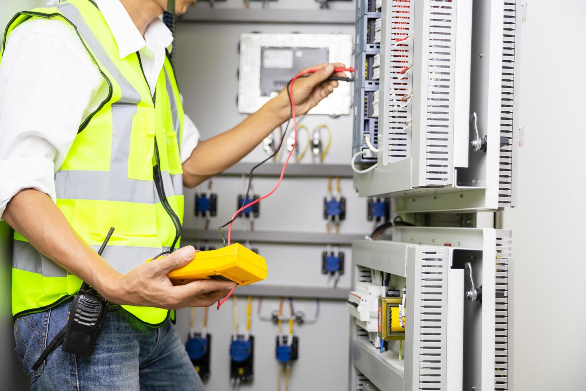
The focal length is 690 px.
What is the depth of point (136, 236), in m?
1.022
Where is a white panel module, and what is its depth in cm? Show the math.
Pixel: (288, 66)
Edges: (239, 69), (350, 64)
Span in the image = √((350 − 239)² + (69 − 64)²) = 111 px
True span ≈ 27.0 cm
Depth = focal length × true span / span in the image = 690 × 27.0 / 111 = 167.8 cm
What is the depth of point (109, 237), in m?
0.981
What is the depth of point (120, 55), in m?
1.033
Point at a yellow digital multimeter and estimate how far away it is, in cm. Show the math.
Pixel: (223, 267)
Edges: (169, 272), (266, 263)
Span in the image = √((266 − 169)² + (272 − 263)²) = 97 px
True span ≈ 12.5 cm
Depth = focal length × true span / span in the image = 690 × 12.5 / 97 = 88.9 cm
